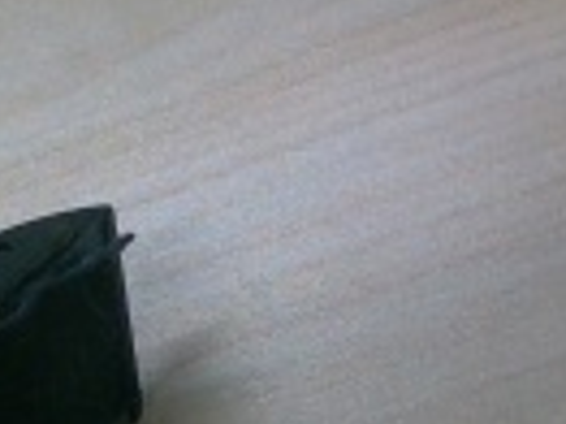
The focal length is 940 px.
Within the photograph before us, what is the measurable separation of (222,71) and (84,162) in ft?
0.066

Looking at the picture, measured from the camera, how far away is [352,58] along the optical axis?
0.121 m

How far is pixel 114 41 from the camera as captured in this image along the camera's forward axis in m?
0.129

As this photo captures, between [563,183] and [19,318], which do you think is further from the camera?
[563,183]

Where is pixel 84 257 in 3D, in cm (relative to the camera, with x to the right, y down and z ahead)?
(-1.6, 0.4, 8.5)

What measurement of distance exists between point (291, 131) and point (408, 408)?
0.123ft

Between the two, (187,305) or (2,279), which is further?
(187,305)

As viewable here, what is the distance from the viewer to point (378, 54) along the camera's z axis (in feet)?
0.395

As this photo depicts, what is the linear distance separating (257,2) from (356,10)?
13 millimetres

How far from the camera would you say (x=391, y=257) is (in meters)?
0.109

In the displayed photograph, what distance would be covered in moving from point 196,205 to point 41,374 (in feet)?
0.135

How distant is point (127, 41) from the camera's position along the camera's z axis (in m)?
0.128

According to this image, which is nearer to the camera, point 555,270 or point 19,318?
point 19,318

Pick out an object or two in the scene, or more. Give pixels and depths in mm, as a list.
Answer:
- wooden tabletop [334,10]: 124 mm

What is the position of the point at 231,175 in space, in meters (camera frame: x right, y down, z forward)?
(-0.006, -0.004, 0.117)

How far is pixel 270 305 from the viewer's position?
10.9 cm

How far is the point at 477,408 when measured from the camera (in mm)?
100

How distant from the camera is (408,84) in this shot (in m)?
0.118
